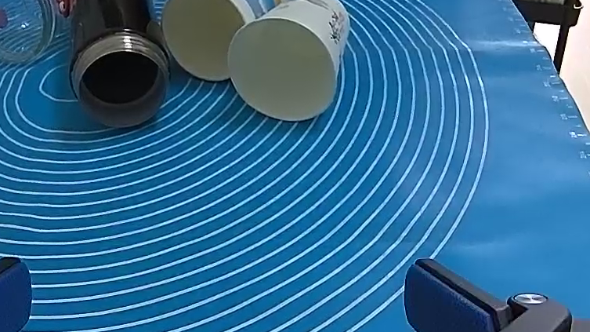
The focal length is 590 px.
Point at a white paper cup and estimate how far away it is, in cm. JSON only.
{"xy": [288, 56], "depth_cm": 34.4}
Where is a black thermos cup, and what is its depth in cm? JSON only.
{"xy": [118, 67], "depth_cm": 36.6}
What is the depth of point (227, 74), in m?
0.402
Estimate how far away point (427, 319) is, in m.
0.121
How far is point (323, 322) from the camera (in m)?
0.249
